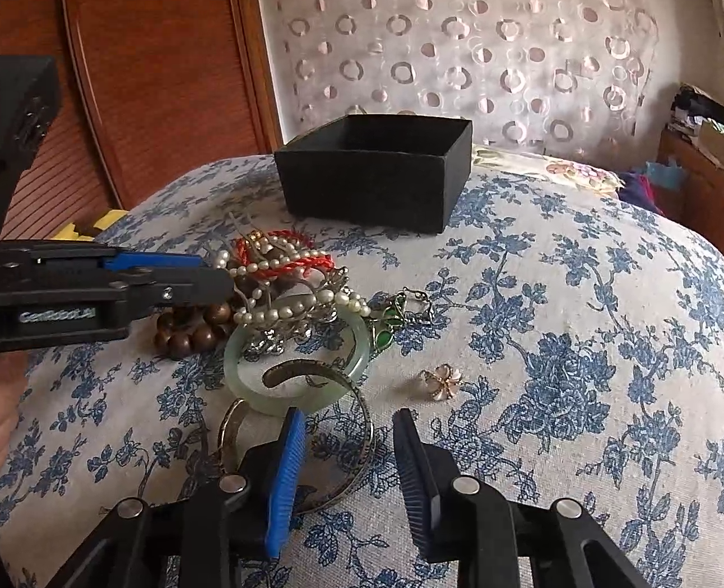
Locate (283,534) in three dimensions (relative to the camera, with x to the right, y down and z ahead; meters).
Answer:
(-0.017, 0.053, 0.062)

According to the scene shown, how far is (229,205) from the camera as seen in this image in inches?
12.34

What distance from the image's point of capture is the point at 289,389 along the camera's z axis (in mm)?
145

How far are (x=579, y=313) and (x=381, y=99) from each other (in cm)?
212.0

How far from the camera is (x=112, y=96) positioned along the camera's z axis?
646 millimetres

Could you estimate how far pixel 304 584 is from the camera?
8.2 centimetres

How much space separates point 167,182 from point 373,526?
3.694 feet

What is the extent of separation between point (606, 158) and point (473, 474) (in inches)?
87.68

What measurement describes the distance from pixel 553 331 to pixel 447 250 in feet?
0.286

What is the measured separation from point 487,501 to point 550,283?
15.7 centimetres

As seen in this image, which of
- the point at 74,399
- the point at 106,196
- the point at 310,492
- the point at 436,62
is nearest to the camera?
the point at 310,492

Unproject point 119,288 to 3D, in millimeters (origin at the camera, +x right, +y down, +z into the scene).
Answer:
(-76, -4, 89)

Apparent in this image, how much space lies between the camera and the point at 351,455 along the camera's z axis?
0.393ft

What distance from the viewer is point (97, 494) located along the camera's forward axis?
10.3cm

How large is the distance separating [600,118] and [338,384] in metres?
2.177

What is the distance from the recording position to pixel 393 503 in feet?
0.341

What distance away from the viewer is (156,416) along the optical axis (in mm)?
138

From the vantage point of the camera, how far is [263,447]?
8.7 cm

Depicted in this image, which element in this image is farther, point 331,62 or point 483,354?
point 331,62

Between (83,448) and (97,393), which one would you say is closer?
(83,448)

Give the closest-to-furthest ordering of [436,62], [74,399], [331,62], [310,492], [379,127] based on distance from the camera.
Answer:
[310,492], [74,399], [379,127], [436,62], [331,62]

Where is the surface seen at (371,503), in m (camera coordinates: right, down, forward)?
(0.004, 0.073, 0.104)

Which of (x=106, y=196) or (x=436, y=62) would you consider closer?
(x=106, y=196)
